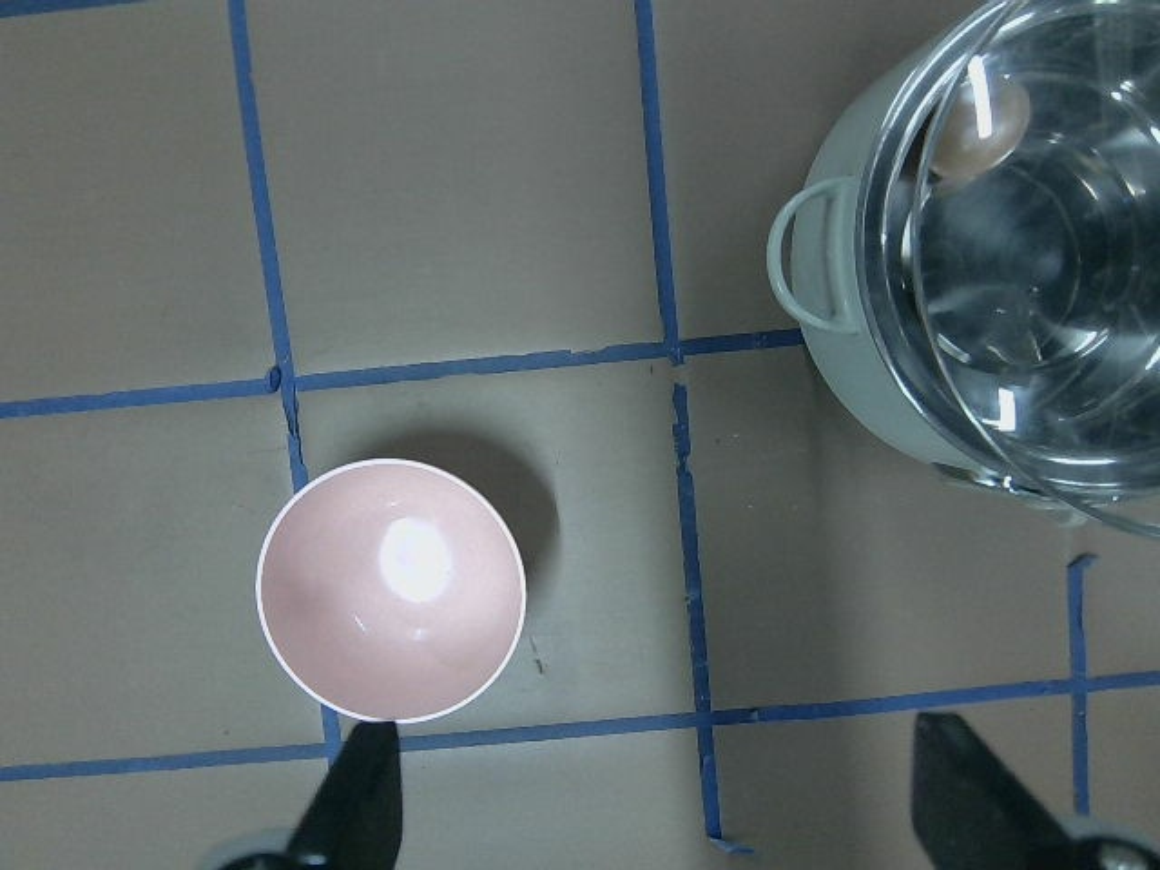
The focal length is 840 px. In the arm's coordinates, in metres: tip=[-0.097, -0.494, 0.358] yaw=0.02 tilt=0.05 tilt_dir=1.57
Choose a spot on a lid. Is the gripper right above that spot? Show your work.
Lid: at (1037, 191)
Spot straight below the gripper: (609, 493)
Offset right in the picture ≈ 0.238 m
Offset up in the picture ≈ 0.169 m
Picture right, in the arm's axes = (cos(yaw), sin(yaw)) = (cos(0.02), sin(0.02)) = (1.000, 0.020)
Picture up, in the arm's axes = (-sin(yaw), cos(yaw)) = (-0.020, 1.000)
Move = offset right × picture right + offset up × picture up = 0.238 × (1.000, 0.020) + 0.169 × (-0.020, 1.000) = (0.235, 0.174) m
New position = tip + move = (-0.097, -0.494) + (0.235, 0.174) = (0.138, -0.320) m
Length of the move = √(0.235² + 0.174²) = 0.292 m
Lined up (within 0.02 m)? 0.292 ≥ 0.02, so no
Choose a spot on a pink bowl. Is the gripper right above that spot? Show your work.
Pink bowl: at (392, 593)
Spot straight below the gripper: (609, 493)
Offset right in the picture ≈ -0.137 m
Offset up in the picture ≈ -0.059 m
Picture right, in the arm's axes = (cos(yaw), sin(yaw)) = (cos(0.02), sin(0.02)) = (1.000, 0.020)
Picture up, in the arm's axes = (-sin(yaw), cos(yaw)) = (-0.020, 1.000)
Move = offset right × picture right + offset up × picture up = -0.137 × (1.000, 0.020) + (-0.059) × (-0.020, 1.000) = (-0.136, -0.062) m
New position = tip + move = (-0.097, -0.494) + (-0.136, -0.062) = (-0.233, -0.556) m
Length of the move = √((-0.136)² + (-0.062)²) = 0.149 m
Lined up (within 0.02 m)? 0.149 ≥ 0.02, so no
